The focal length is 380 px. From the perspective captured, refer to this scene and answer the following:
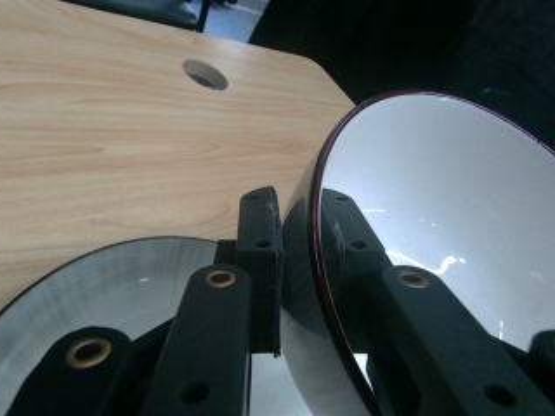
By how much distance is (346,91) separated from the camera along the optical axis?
1473mm

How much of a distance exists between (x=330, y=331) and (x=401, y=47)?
1.43m

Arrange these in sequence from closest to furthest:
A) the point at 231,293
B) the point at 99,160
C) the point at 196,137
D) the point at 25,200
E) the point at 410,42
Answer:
the point at 231,293, the point at 25,200, the point at 99,160, the point at 196,137, the point at 410,42

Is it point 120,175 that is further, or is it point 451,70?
point 451,70

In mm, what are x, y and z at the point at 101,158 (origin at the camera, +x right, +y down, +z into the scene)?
(-116, -33, 241)

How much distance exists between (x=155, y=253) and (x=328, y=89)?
1.420ft

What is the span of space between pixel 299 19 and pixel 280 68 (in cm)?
95.5

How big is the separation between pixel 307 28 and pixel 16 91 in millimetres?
1272

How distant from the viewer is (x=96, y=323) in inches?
6.17

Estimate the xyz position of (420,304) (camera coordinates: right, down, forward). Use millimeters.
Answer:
(24, 16, 64)

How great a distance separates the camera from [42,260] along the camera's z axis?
18.0cm

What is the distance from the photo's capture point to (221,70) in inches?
16.05

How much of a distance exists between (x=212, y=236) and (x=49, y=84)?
0.16m

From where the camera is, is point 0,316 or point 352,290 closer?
point 352,290

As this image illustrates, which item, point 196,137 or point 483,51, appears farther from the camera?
point 483,51

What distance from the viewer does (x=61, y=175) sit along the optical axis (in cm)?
21.7

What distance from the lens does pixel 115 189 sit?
0.23m

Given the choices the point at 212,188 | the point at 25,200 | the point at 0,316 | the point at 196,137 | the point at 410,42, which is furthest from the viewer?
the point at 410,42

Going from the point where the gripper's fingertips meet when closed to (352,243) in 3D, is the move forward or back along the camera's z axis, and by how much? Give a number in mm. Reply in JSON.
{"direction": "back", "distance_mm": 32}

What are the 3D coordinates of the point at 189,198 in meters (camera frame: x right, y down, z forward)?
(-0.062, -0.007, 0.261)

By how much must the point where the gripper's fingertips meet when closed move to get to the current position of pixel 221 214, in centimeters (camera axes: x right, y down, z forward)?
(-4.5, -0.2, 15.5)

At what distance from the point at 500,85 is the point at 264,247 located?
1273 mm

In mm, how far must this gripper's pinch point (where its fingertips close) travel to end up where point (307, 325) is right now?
38

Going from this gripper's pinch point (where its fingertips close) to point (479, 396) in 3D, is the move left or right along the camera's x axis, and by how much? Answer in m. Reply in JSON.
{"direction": "right", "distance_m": 0.020}

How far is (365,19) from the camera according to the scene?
1397mm

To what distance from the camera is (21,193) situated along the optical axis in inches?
7.74

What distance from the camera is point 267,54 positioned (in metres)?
0.51
